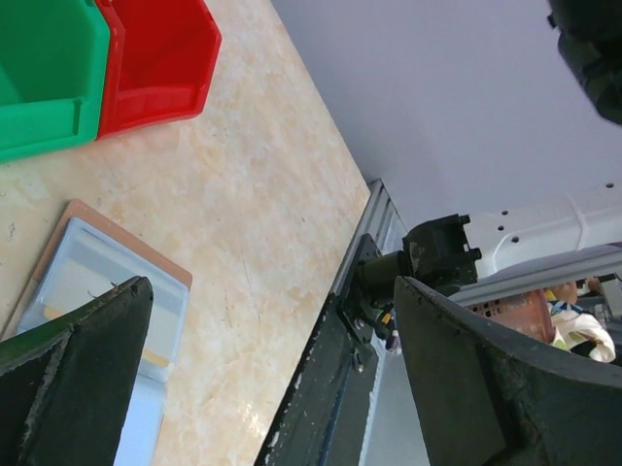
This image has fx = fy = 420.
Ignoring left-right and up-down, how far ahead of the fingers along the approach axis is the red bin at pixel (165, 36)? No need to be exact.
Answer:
That'd be 10 in.
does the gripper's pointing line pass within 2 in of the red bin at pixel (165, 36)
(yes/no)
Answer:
No
